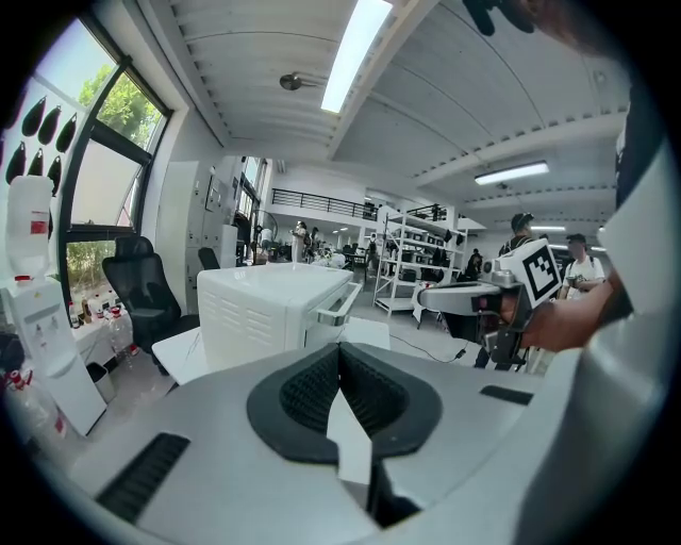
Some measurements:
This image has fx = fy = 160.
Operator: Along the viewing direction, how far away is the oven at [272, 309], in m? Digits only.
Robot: 0.214
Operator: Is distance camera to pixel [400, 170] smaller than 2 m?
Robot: No.
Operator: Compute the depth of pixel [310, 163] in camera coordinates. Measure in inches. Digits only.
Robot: 104.4
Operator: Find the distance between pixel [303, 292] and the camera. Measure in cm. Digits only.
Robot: 25.9
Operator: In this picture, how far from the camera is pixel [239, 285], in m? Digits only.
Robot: 0.239
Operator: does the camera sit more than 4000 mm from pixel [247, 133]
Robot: No.
